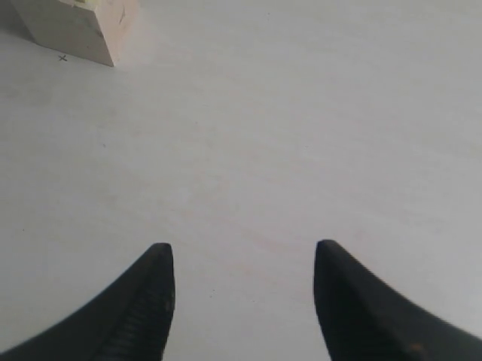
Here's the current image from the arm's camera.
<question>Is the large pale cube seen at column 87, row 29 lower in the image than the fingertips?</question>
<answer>No.</answer>
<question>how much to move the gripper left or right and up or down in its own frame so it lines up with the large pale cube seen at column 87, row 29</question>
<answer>Left 0.133m and up 0.071m.</answer>
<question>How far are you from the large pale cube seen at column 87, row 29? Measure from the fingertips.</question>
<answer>0.293m.</answer>
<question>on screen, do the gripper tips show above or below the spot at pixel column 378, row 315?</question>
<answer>Above.</answer>
